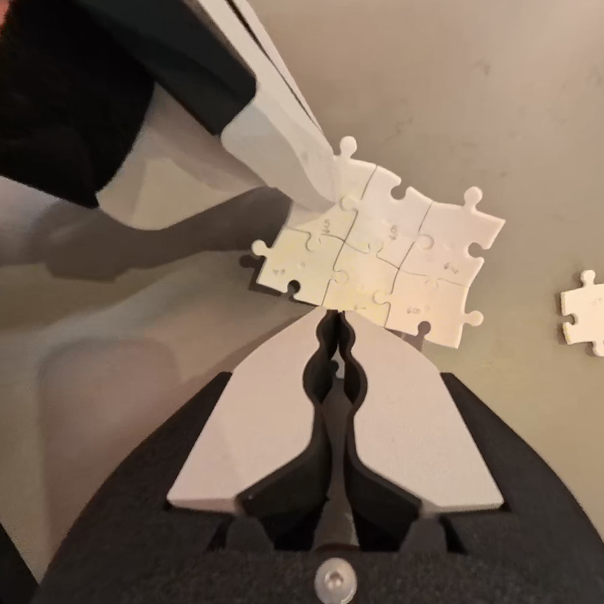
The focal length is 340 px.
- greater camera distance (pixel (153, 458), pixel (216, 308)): Pixel (216, 308)
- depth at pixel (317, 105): 6.6 inches
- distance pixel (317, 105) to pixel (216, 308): 4.1 inches
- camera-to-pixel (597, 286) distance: 5.7 inches
